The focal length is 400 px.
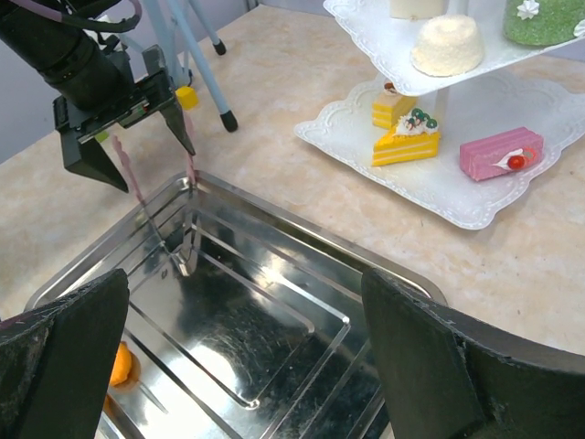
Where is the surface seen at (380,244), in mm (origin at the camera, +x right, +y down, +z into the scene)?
(83, 24, 389)

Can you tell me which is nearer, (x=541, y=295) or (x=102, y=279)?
(x=102, y=279)

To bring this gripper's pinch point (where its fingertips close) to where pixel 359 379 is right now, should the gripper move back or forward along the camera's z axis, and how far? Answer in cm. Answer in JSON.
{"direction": "forward", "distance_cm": 15.9}

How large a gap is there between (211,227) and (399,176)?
21.2 centimetres

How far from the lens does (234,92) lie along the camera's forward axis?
24.38 inches

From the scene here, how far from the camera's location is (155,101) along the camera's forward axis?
0.373m

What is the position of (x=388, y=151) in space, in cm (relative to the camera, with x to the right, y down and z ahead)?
(10.2, -7.4, 44.0)

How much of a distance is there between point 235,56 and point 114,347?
66.8 centimetres

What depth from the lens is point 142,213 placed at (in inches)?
17.93

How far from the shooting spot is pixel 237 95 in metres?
0.612

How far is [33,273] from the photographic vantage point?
42.6cm

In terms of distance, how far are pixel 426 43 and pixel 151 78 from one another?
0.259m

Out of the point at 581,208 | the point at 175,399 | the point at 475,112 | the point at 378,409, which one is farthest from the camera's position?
the point at 475,112

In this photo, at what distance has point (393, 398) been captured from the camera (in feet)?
0.391

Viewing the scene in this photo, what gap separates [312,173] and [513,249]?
216mm

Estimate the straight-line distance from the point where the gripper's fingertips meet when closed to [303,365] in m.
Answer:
0.199

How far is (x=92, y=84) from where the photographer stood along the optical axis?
1.144ft

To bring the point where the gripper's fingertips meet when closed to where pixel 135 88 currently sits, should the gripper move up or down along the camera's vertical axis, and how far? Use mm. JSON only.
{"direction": "up", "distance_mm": 147}

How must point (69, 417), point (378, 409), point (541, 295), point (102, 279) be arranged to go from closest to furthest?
point (69, 417), point (102, 279), point (378, 409), point (541, 295)

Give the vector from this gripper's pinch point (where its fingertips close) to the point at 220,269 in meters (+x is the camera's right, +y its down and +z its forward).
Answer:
(-0.055, 0.029, 0.247)

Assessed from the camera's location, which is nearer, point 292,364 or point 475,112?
point 292,364

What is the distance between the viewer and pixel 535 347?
8.4cm

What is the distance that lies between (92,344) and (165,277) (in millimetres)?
299

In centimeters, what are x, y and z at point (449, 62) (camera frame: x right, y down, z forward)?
(12.4, -12.5, 32.6)

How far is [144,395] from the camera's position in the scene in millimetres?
318

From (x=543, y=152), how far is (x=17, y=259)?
1.948ft

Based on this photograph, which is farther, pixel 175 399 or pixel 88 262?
pixel 88 262
